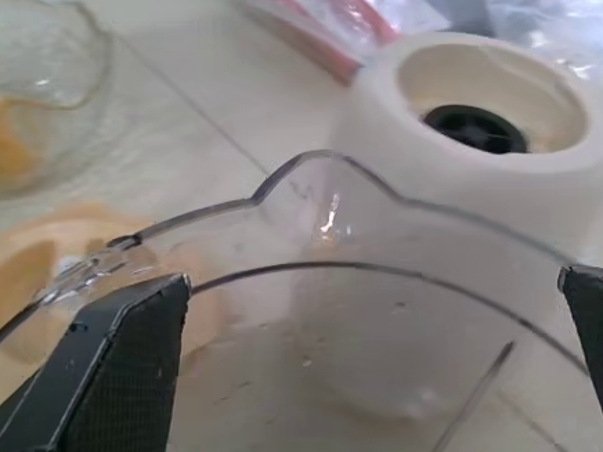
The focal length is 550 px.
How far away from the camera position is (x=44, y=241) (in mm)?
290

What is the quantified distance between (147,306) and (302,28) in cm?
45.9

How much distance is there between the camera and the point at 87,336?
0.07 m

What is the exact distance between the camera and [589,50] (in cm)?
50.1

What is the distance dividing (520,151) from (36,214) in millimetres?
272

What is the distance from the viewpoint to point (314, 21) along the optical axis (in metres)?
0.50

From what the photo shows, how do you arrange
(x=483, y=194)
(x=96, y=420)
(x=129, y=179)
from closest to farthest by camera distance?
(x=96, y=420)
(x=483, y=194)
(x=129, y=179)

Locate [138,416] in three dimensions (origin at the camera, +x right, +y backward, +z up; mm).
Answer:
(-22, -73, -26)

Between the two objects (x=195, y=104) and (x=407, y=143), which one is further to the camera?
(x=195, y=104)

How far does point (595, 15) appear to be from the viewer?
20.20 inches

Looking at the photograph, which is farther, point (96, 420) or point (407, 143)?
point (407, 143)

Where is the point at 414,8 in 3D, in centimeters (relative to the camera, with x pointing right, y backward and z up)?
(10.2, -50.1, 19.4)

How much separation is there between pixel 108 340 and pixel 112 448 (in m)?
0.01

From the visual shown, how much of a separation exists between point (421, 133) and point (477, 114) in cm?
5.9

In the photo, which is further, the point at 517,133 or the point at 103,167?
the point at 103,167

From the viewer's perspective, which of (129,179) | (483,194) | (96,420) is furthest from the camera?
(129,179)

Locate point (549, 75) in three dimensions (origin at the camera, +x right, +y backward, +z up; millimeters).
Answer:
(108, -238, 65)

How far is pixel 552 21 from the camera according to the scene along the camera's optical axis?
0.52 meters

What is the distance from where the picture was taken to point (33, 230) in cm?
29.6

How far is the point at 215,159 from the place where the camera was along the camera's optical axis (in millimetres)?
396

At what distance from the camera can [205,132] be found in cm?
41.8

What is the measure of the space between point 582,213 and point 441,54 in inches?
3.65

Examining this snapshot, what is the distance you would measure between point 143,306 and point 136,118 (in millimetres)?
363
